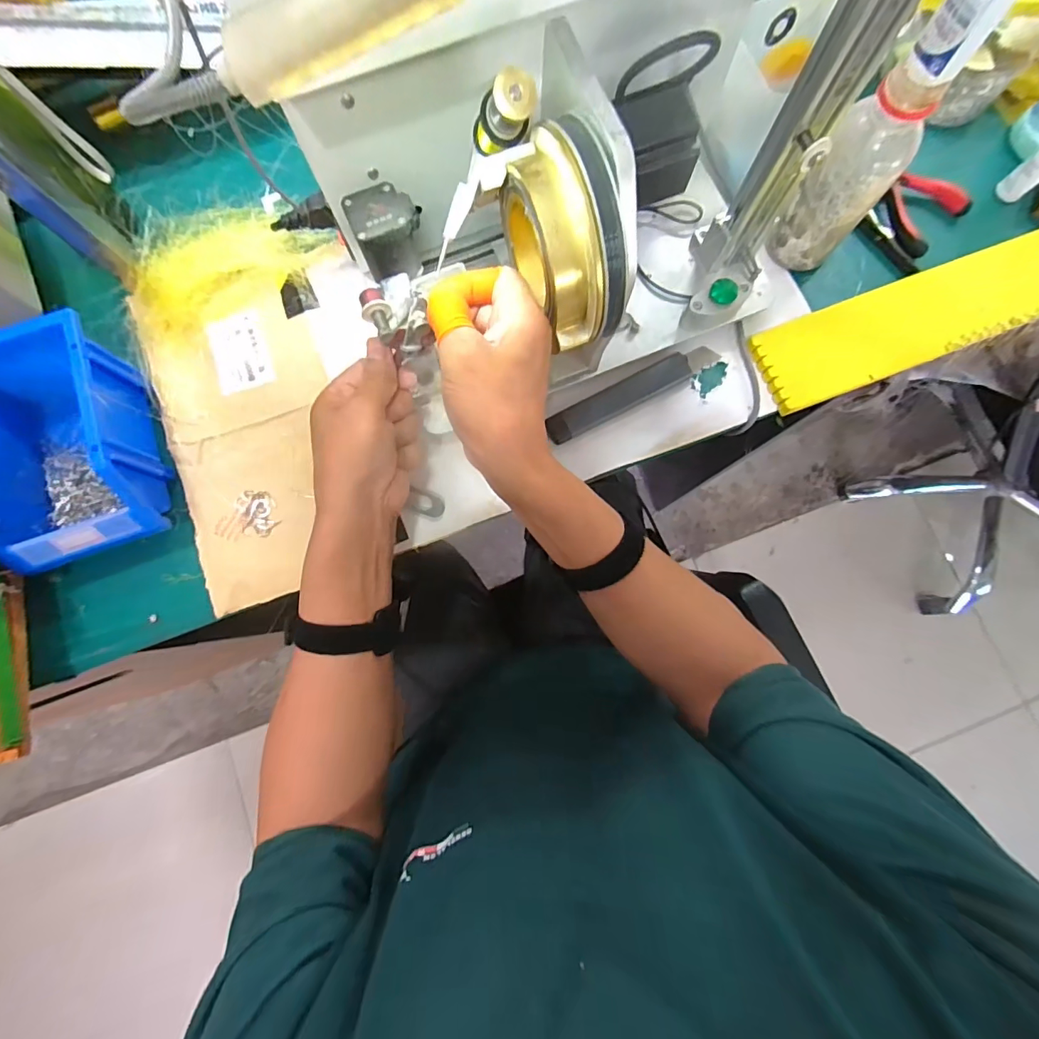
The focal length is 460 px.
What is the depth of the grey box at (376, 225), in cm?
34.7
